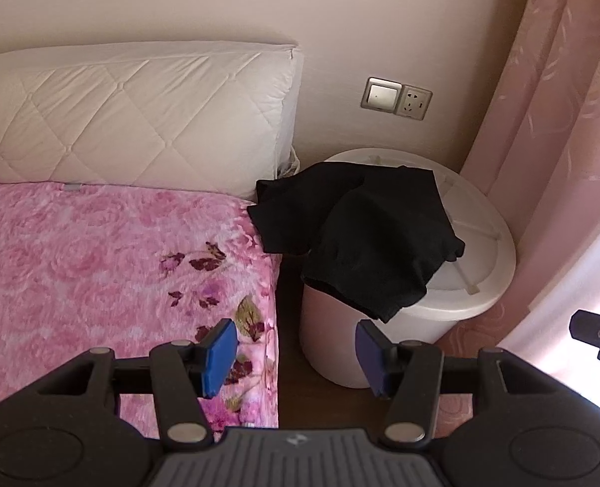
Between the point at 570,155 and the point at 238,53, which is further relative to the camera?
the point at 238,53

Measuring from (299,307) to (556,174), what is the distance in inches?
31.13

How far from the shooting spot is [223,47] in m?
0.660

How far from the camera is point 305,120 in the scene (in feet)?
2.913

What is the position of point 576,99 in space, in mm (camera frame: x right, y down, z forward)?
(517, -267, 519)

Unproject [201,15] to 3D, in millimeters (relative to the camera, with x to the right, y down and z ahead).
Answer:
(-214, -498, 690)

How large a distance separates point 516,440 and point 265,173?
0.736 m

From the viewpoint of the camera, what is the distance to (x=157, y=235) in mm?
640

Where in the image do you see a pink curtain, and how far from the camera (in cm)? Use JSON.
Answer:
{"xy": [592, 143], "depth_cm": 48.8}

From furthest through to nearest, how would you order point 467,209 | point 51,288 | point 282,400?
1. point 282,400
2. point 467,209
3. point 51,288

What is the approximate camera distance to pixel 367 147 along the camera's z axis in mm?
942

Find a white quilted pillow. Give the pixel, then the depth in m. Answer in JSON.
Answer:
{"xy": [114, 118], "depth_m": 0.647}

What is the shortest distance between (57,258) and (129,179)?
0.228 m

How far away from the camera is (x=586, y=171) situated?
1.676ft

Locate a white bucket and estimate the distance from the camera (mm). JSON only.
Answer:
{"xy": [472, 269], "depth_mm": 684}

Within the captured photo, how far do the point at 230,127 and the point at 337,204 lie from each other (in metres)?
0.246

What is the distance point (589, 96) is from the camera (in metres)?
0.476

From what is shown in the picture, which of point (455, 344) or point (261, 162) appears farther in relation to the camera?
point (455, 344)

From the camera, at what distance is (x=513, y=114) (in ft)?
2.292

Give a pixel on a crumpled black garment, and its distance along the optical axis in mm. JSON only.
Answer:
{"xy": [364, 232], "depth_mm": 625}

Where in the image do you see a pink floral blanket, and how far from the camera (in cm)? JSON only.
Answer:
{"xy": [54, 293], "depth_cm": 53.4}

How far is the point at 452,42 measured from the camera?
73.2 cm
